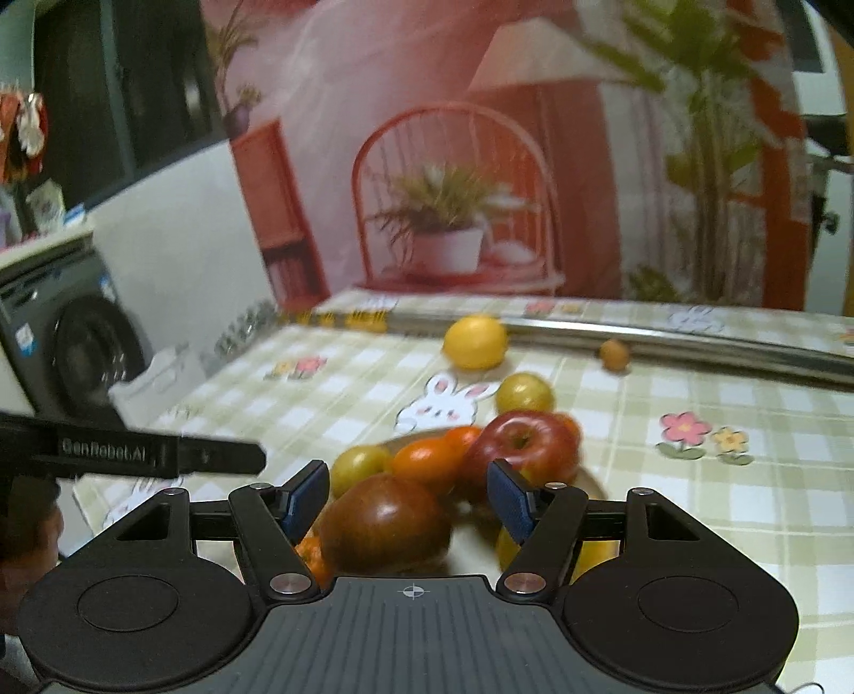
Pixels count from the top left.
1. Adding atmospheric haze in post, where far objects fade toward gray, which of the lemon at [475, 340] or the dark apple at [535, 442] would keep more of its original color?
The dark apple.
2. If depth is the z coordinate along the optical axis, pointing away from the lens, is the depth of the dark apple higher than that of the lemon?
No.
